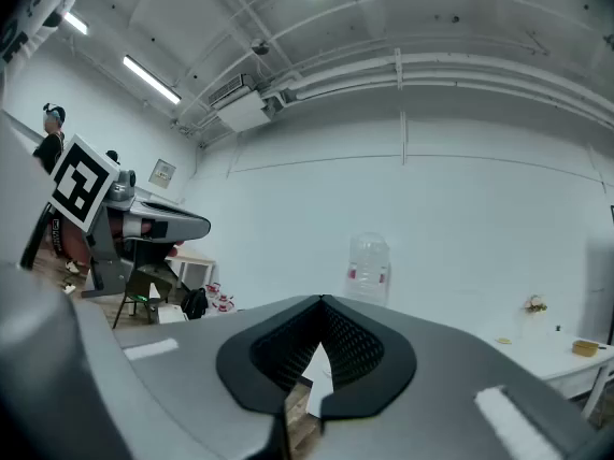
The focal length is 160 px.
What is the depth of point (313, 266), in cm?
130.3
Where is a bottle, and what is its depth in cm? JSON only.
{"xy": [369, 253], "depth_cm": 92.6}
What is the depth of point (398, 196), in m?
1.207
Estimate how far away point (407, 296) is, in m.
0.958
